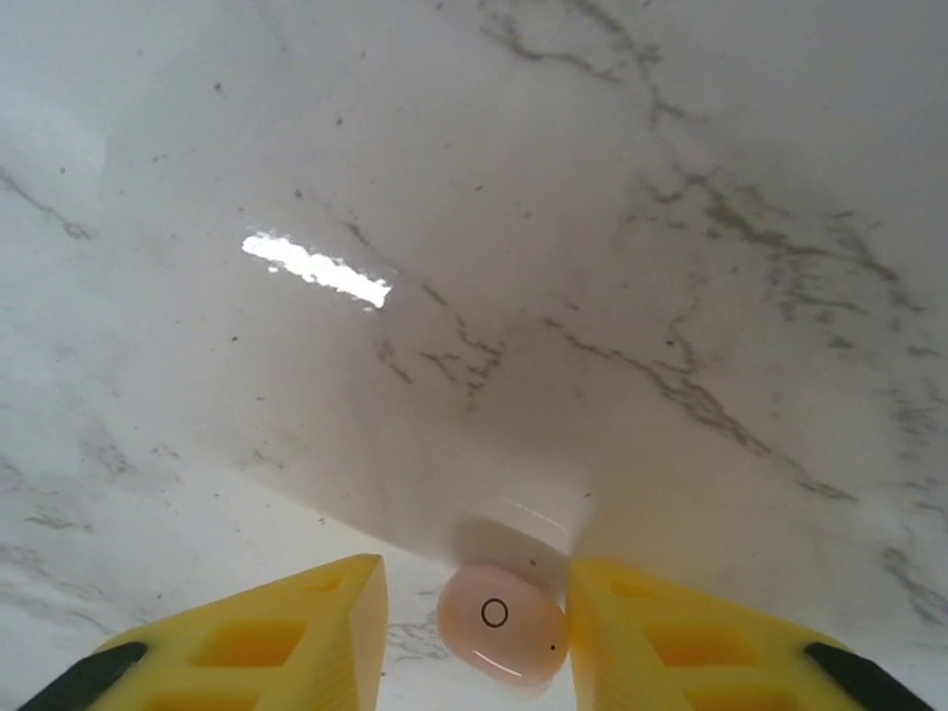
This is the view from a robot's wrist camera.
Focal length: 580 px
how far sideways is the pink earbud located at column 502, row 622 from the tool tip
Answer:
3 mm right
How far should the fingers shift up or down, in the wrist frame, to be in line with the pink earbud located at column 502, row 622?
Answer:
4 mm down
